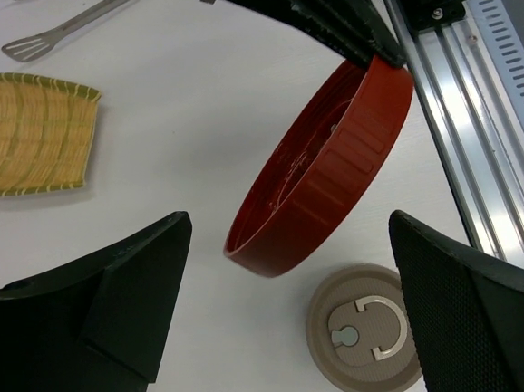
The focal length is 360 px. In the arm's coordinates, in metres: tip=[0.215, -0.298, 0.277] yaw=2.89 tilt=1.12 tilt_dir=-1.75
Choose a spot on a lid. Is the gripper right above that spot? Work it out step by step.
Lid: pixel (326, 170)
Where the gripper would land: (286, 220)
Offset right in the image ≈ 0.019 m
Offset up in the image ≈ 0.010 m
Image right, in the arm's axes = (cos(yaw), sin(yaw)) = (cos(2.89), sin(2.89)) = (-0.969, 0.249)
Image up, in the arm's axes = (-sin(yaw), cos(yaw)) = (-0.249, -0.969)
Move = offset right × image right + offset up × image up = 0.019 × (-0.969, 0.249) + 0.010 × (-0.249, -0.969) = (-0.021, -0.005) m
Goal = tip + move = (0.215, -0.298) + (-0.021, -0.005) = (0.194, -0.303) m
Length of the move = √((-0.021)² + (-0.005)²) = 0.022 m
Lined up (within 0.02 m)? 0.022 ≥ 0.02, so no
